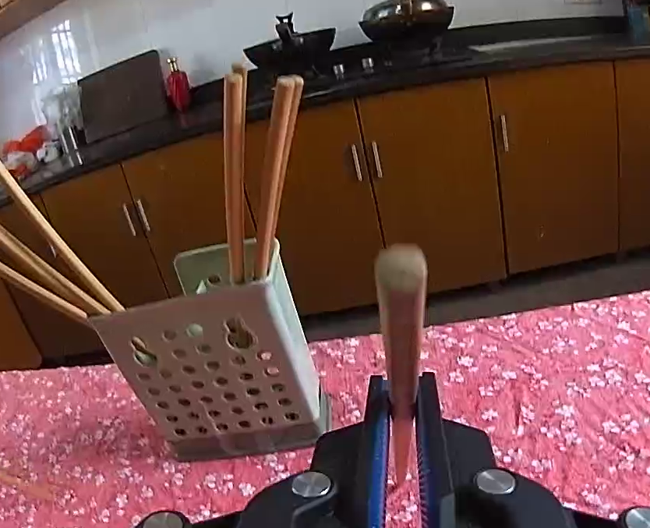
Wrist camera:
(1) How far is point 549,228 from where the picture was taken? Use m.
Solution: Point 549,228 lies at roughly 1.428 metres from the camera.
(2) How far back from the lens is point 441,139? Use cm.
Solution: Along the camera's viewing axis, point 441,139 is 133.0 centimetres out.
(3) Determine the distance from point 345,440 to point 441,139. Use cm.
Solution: As the crow flies, point 345,440 to point 441,139 is 133.7 centimetres.
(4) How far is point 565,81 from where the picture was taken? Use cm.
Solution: Point 565,81 lies at roughly 121.0 centimetres from the camera.
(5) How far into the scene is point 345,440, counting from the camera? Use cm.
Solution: From where the picture was taken, point 345,440 is about 9.7 centimetres away.
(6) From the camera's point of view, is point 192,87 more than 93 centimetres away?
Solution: yes
